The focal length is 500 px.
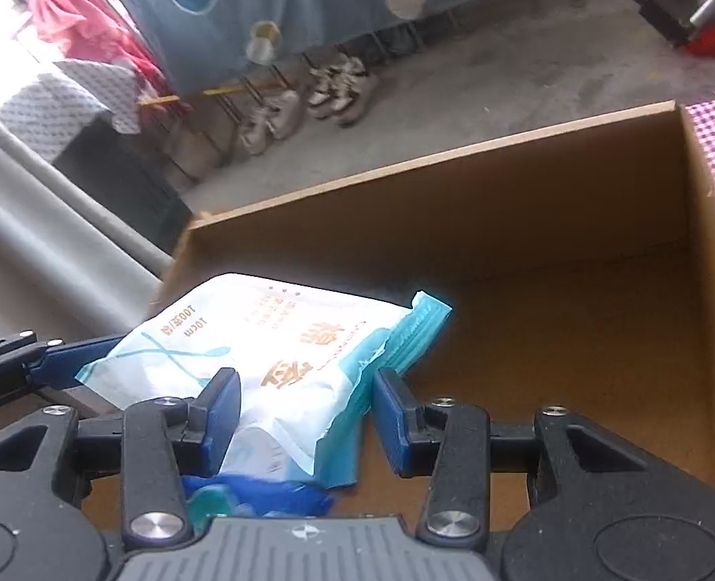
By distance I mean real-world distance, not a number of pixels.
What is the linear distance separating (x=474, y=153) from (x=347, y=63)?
1.44m

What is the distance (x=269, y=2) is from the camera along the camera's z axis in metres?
1.50

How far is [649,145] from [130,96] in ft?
5.14

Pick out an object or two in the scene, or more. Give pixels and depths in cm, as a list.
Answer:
- box (514, 216): 29.5 cm

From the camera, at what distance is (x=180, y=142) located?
1909mm

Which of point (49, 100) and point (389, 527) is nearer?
point (389, 527)

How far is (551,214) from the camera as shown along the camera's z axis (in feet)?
0.94

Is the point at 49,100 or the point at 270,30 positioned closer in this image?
the point at 49,100

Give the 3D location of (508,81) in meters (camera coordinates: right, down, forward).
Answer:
(0.427, -0.566, 1.272)

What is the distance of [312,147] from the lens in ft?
5.20

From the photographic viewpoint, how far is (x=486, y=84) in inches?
51.76

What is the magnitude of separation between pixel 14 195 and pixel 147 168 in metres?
0.58

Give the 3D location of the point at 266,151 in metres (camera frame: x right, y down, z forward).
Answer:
(-0.319, -0.492, 1.737)

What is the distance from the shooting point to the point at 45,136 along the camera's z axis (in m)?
1.16

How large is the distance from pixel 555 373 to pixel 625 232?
0.315ft

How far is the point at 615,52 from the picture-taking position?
1.11 meters

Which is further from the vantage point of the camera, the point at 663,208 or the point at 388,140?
the point at 388,140

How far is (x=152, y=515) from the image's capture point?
6.1cm
